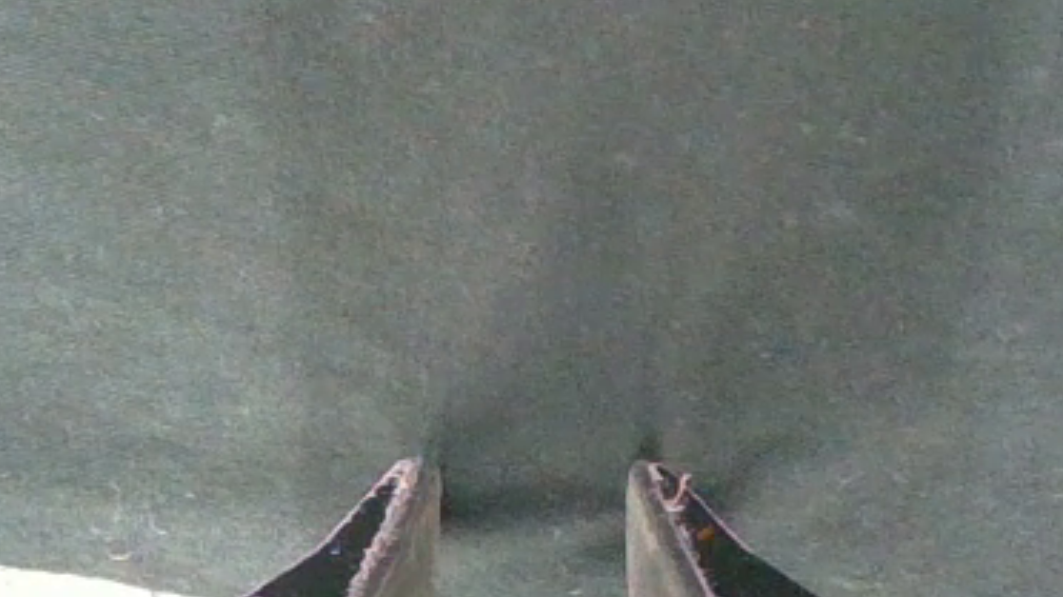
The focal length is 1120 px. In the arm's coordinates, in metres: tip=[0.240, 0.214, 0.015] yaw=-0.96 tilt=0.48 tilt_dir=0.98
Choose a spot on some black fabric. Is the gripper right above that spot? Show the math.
Black fabric: at (858, 84)
Where the gripper would land: (537, 471)
Offset right in the picture ≈ 0.037 m
Offset up in the picture ≈ 0.053 m
Picture right, in the arm's axes = (cos(yaw), sin(yaw)) = (cos(-0.96), sin(-0.96)) = (0.574, -0.819)
Picture up, in the arm's axes = (-sin(yaw), cos(yaw)) = (0.819, 0.574)
Move = offset right × picture right + offset up × picture up = 0.037 × (0.574, -0.819) + 0.053 × (0.819, 0.574) = (0.065, 0.000) m
Goal = tip + move = (0.240, 0.214) + (0.065, 0.000) = (0.305, 0.214) m
Distance to move = √(0.065² + 0.000²) = 0.065 m
Lined up (within 0.02 m)? 0.065 ≥ 0.02, so no
